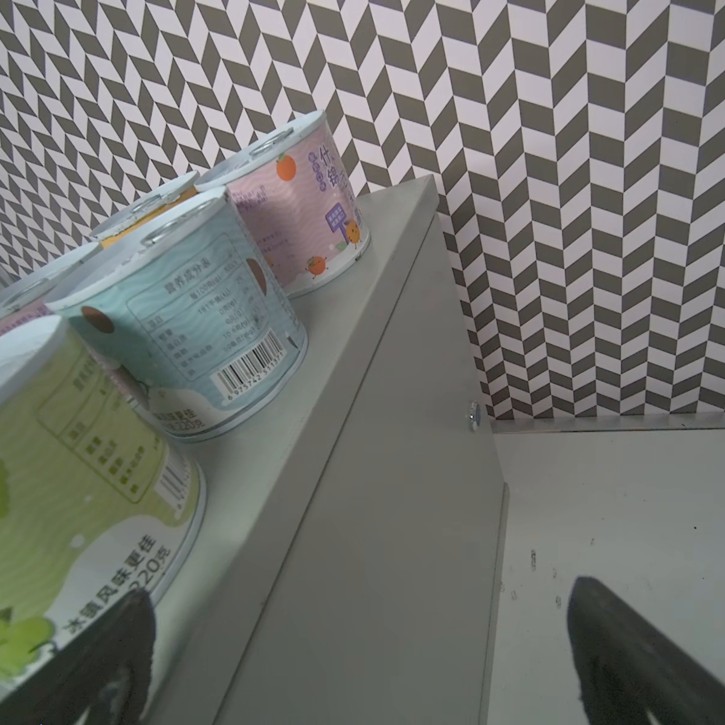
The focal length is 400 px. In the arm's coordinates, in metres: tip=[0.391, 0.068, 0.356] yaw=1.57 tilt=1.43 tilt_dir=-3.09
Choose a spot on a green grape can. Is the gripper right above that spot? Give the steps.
Green grape can: at (6, 504)
Spot straight below the gripper: below the picture
Offset right in the picture ≈ -0.048 m
Offset up in the picture ≈ 0.005 m
Picture right, in the arm's axes = (cos(yaw), sin(yaw)) = (cos(1.57), sin(1.57)) = (0.001, 1.000)
Picture up, in the arm's axes = (-sin(yaw), cos(yaw)) = (-1.000, 0.001)
Move = offset right * picture right + offset up * picture up = -0.048 * (0.001, 1.000) + 0.005 * (-1.000, 0.001) = (-0.005, -0.048) m
New position = tip + move = (0.391, 0.068) + (-0.005, -0.048) = (0.386, 0.020) m
Length of the move = sqrt((-0.005)^2 + (-0.048)^2) = 0.048 m
Lined up (within 0.02 m)? 0.048 >= 0.02, so no
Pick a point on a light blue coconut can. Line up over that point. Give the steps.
Light blue coconut can: at (180, 310)
Spot straight below the gripper: below the picture
Offset right in the picture ≈ -0.029 m
Offset up in the picture ≈ 0.067 m
Picture right, in the arm's axes = (cos(yaw), sin(yaw)) = (cos(1.57), sin(1.57)) = (0.001, 1.000)
Picture up, in the arm's axes = (-sin(yaw), cos(yaw)) = (-1.000, 0.001)
Move = offset right * picture right + offset up * picture up = -0.029 * (0.001, 1.000) + 0.067 * (-1.000, 0.001) = (-0.067, -0.029) m
New position = tip + move = (0.391, 0.068) + (-0.067, -0.029) = (0.324, 0.039) m
Length of the move = sqrt((-0.067)^2 + (-0.029)^2) = 0.073 m
Lined up before the move (within 0.02 m)? 0.073 >= 0.02, so no
